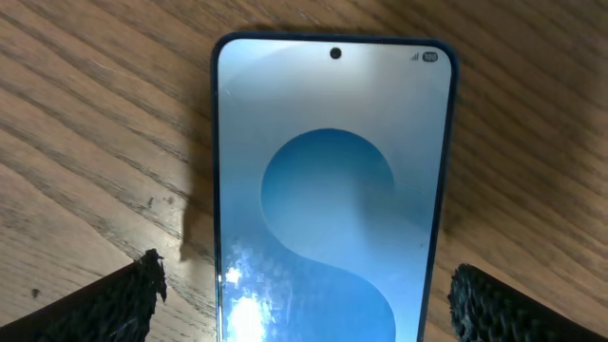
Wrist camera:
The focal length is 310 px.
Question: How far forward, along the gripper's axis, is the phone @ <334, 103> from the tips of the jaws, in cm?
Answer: 2.7 centimetres ahead.

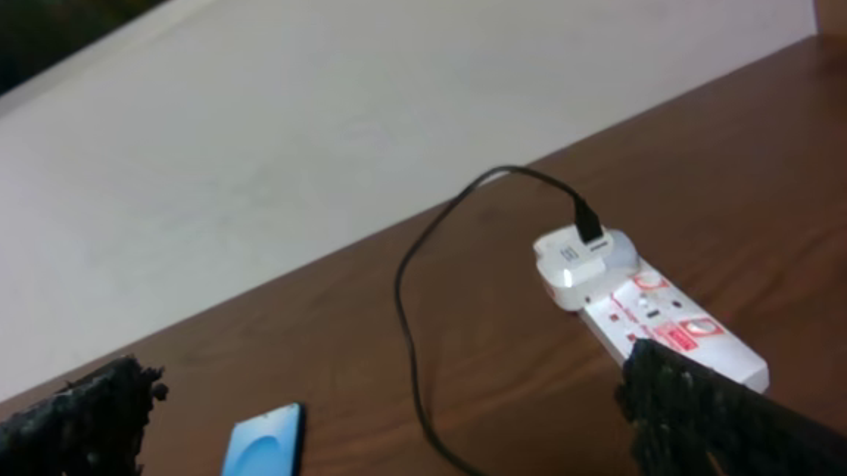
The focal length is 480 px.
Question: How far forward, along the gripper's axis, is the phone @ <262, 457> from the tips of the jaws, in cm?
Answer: 20.6 centimetres ahead.

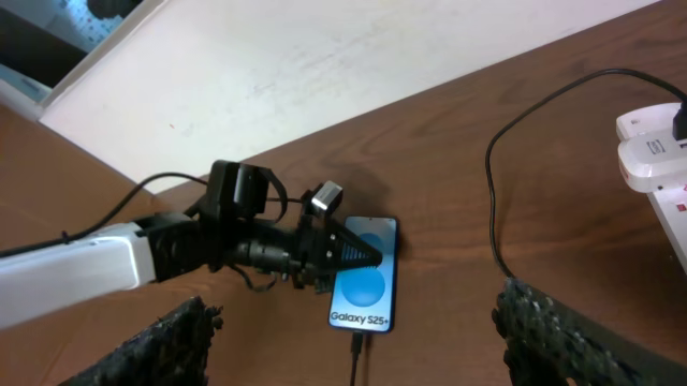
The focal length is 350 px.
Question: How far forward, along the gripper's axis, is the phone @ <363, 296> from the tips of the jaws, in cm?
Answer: 26.5 centimetres ahead.

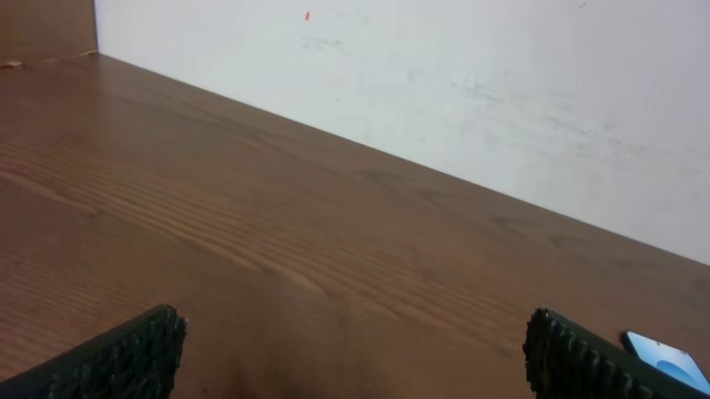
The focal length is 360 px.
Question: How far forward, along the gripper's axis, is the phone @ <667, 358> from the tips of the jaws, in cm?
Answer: 18.7 centimetres ahead.

